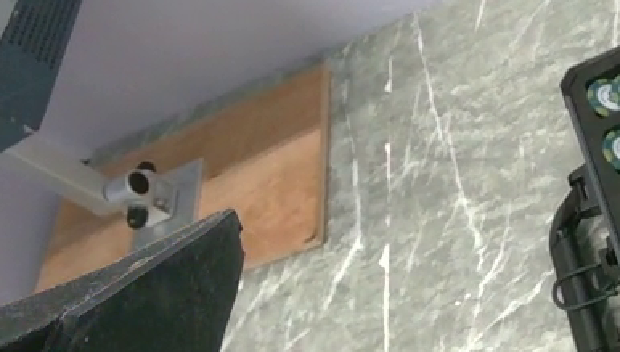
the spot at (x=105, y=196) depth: 81.5 cm
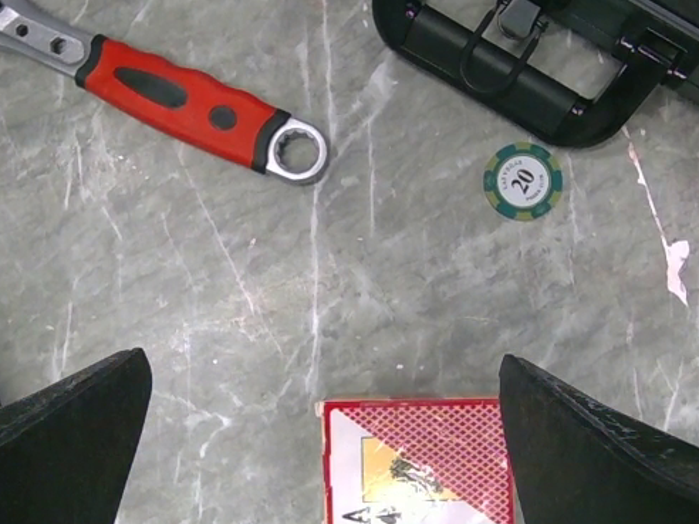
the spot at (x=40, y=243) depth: 32.2 cm
